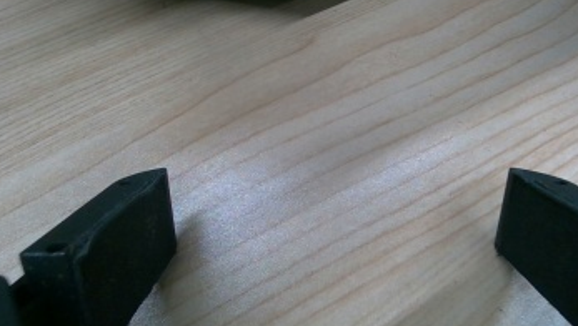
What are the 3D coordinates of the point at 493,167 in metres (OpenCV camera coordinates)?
(0.055, 0.001, 0.095)

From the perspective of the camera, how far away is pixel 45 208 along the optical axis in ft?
0.305

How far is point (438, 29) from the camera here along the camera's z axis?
11.8 cm

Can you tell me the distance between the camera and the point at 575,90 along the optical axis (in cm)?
10.6

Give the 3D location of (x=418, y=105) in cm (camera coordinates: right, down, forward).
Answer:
(3.8, -1.7, 10.5)

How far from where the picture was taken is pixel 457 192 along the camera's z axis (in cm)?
9.2

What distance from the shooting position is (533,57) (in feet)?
0.366

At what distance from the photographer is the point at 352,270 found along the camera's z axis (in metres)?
0.084

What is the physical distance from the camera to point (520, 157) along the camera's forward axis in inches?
3.80

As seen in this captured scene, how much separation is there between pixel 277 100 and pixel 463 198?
0.189 feet

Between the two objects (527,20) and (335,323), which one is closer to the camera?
(335,323)

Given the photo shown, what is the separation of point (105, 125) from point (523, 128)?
0.119 metres

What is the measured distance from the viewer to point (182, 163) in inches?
3.85

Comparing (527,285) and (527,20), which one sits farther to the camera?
(527,20)

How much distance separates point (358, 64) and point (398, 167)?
3.6cm

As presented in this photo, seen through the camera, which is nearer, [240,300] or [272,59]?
[240,300]

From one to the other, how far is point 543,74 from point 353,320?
94 mm

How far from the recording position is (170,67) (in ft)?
0.369

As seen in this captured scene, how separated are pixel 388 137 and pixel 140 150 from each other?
68mm

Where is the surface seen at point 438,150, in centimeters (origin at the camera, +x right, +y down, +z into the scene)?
(4.1, -0.3, 9.8)
